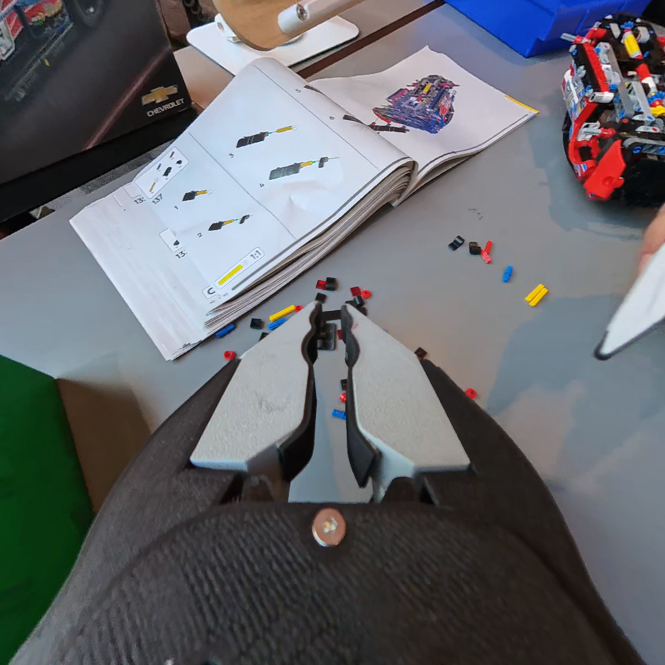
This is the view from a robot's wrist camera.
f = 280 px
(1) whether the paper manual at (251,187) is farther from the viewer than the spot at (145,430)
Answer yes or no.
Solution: yes
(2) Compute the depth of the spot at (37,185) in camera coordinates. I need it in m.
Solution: 0.287 meters
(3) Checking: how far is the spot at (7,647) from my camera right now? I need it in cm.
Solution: 10.0 centimeters
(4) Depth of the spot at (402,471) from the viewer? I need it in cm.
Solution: 6.4 centimeters
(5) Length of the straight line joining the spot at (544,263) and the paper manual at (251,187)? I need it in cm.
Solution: 28.7 centimeters
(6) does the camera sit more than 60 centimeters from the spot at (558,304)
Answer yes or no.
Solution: no
